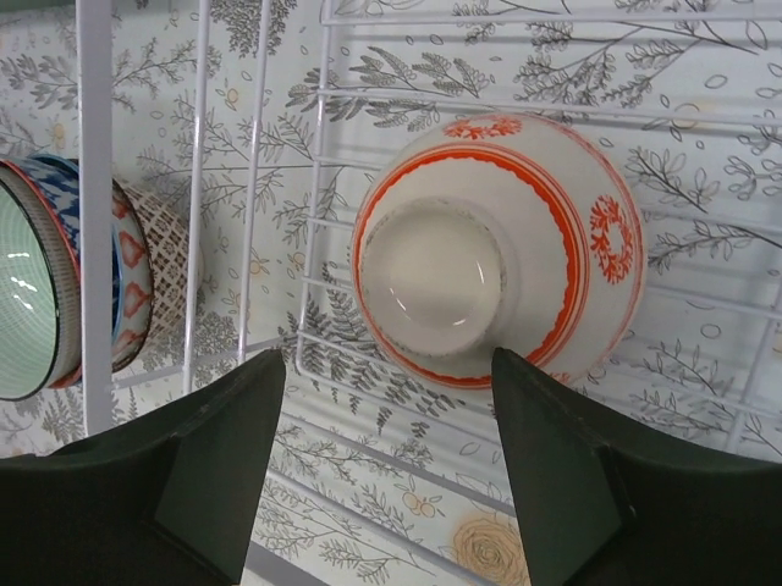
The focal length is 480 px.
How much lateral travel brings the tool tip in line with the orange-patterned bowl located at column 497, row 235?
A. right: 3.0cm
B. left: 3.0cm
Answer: A
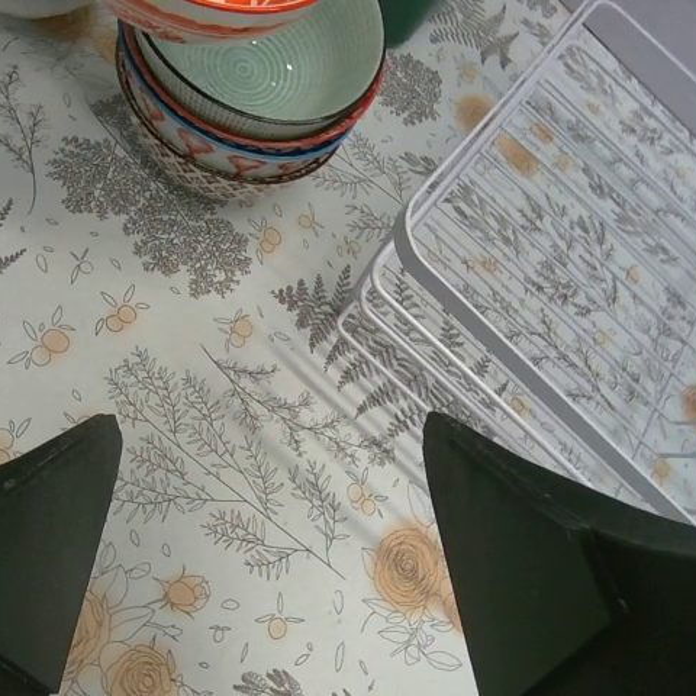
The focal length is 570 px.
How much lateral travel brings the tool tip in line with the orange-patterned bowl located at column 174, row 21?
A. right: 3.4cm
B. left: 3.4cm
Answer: B
